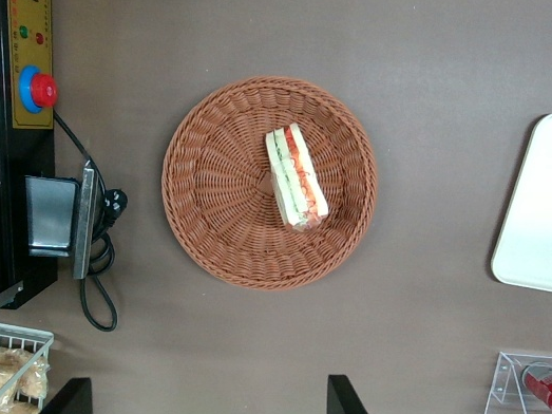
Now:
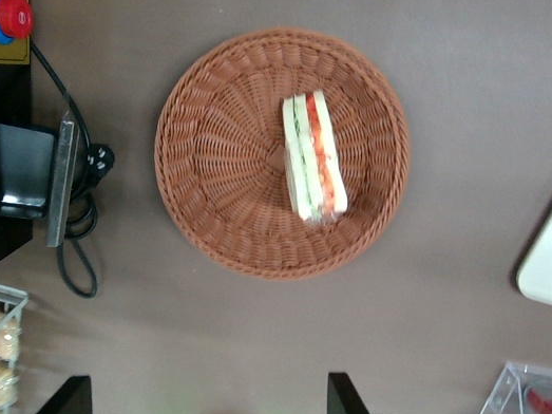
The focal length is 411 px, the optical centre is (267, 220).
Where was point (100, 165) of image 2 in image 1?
[116, 206]
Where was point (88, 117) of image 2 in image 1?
[102, 168]
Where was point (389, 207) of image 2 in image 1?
[366, 213]
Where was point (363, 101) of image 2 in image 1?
[332, 128]
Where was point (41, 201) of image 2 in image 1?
[66, 242]
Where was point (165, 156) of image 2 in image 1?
[171, 191]
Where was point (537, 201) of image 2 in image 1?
[494, 196]
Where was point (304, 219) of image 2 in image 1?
[294, 227]
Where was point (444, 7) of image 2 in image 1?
[386, 48]
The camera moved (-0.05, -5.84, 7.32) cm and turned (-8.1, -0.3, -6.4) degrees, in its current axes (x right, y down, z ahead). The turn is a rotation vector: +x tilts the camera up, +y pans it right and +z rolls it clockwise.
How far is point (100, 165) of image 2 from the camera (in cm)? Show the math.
Match in image 1: (116, 206)
Lens distortion: small
Corrected for the turn = (116, 206) rotated by (8.1, 0.3, 6.4) degrees = (122, 130)
Parallax in y = 130 - 165 = -35 px
Pixels from centre = 130 - 220 = -90 px
Depth = (focal length · move down - pixels from centre · move ahead) / parallax = (411 · (-5.84) - (-90) · 7.32) / (-35) = (-2400.24 - (-658.8)) / (-35) = -1741.44 / (-35) = 49.8 cm
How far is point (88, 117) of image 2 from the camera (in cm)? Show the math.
Match in image 1: (102, 168)
Lens distortion: small
Corrected for the turn = (102, 168) rotated by (8.1, 0.3, 6.4) degrees = (110, 89)
Parallax in y = 89 - 117 = -28 px
Pixels from centre = 89 - 220 = -131 px
Depth = (focal length · move down - pixels from centre · move ahead) / parallax = (411 · (-5.84) - (-131) · 7.32) / (-28) = (-2400.24 - (-958.92)) / (-28) = -1441.32 / (-28) = 51.5 cm
